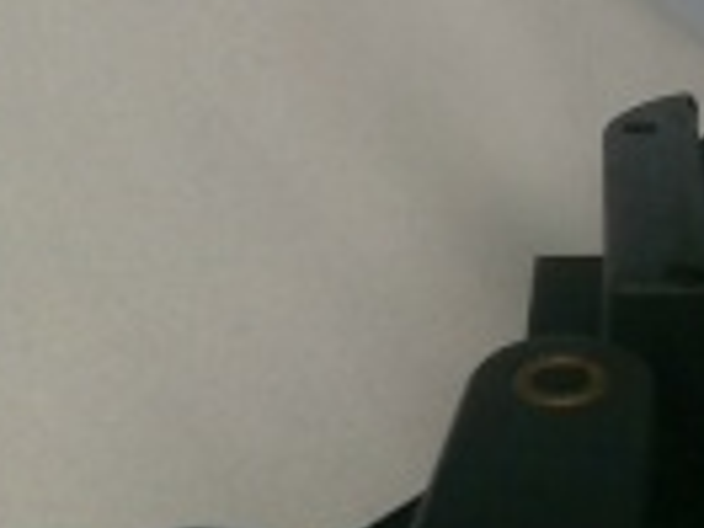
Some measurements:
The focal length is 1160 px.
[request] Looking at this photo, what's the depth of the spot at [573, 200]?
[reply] About 5.1 inches
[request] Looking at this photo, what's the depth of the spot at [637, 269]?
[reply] About 3.1 inches
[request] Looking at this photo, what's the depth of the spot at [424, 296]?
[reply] About 5.4 inches
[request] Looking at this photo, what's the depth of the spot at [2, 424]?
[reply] About 5.4 inches
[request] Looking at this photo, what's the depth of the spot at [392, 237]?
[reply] About 5.5 inches
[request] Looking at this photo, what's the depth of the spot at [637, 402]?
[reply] About 2.7 inches
